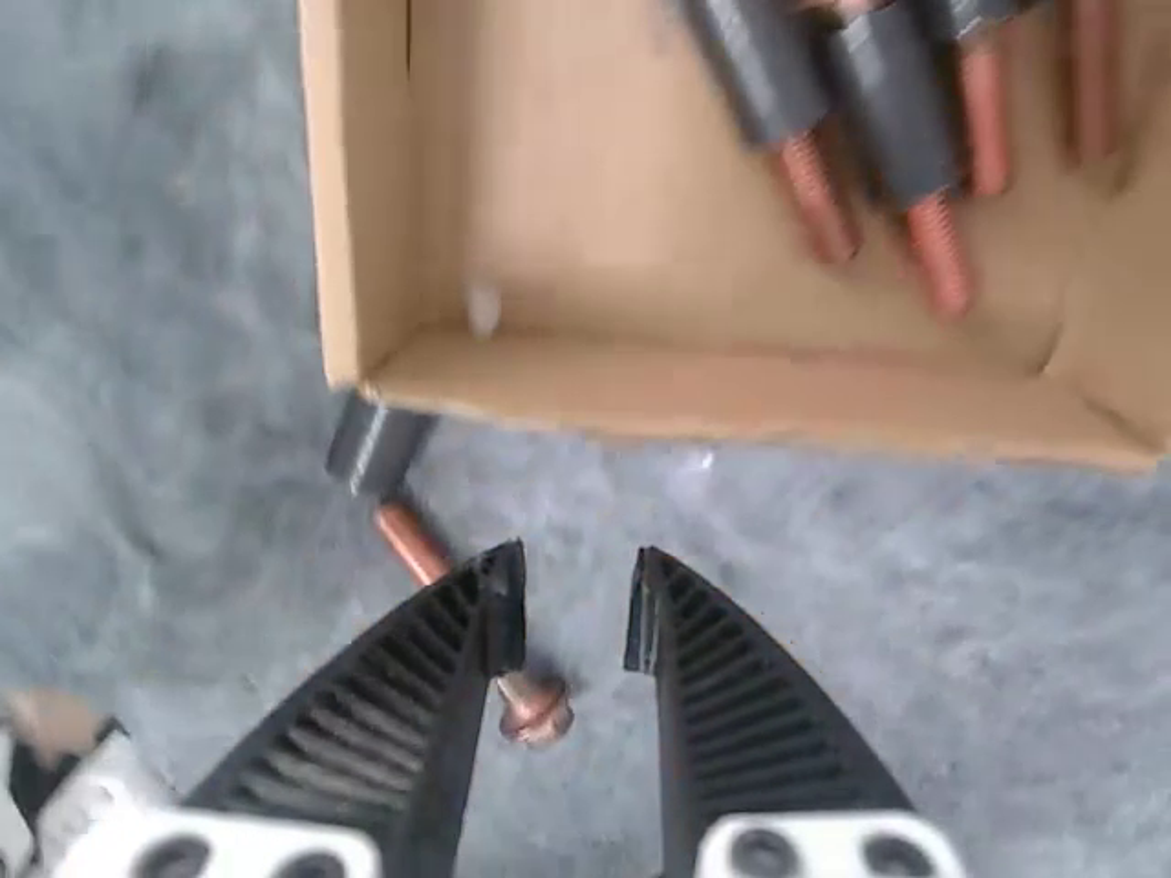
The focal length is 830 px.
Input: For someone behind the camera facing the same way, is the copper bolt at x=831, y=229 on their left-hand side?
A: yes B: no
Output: B: no
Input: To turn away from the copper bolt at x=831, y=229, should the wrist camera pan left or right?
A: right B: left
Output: B: left
